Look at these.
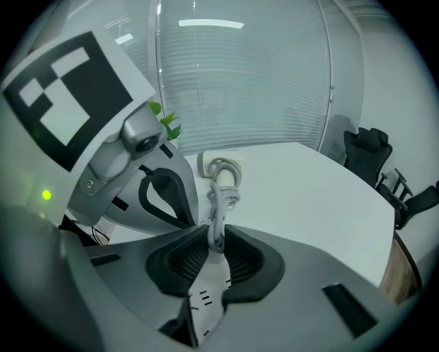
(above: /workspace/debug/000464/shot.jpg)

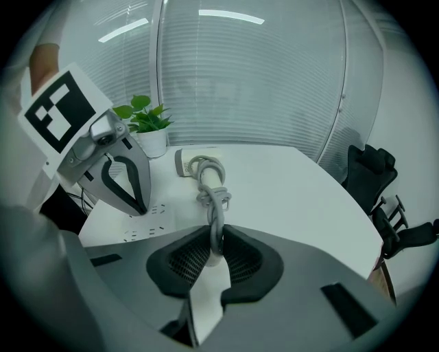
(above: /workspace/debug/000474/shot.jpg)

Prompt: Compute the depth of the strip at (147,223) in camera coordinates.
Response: approximately 13.3 cm

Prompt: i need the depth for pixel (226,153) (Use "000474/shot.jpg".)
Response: approximately 39.1 cm

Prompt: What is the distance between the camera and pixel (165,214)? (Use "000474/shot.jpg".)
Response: approximately 15.2 cm

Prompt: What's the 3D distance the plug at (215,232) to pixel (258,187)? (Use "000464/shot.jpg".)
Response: approximately 18.1 cm

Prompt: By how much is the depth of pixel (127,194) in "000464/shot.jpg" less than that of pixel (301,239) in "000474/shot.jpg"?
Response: 7.8 cm

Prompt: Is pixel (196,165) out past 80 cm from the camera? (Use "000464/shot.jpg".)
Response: nope

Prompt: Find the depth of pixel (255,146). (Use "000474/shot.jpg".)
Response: approximately 47.1 cm

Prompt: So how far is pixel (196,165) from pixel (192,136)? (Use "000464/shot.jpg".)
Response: approximately 19.7 cm

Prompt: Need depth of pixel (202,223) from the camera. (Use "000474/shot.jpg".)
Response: approximately 17.5 cm

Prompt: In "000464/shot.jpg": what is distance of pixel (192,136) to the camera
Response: approximately 46.6 cm

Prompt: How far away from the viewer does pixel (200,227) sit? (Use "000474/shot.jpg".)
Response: approximately 9.8 cm

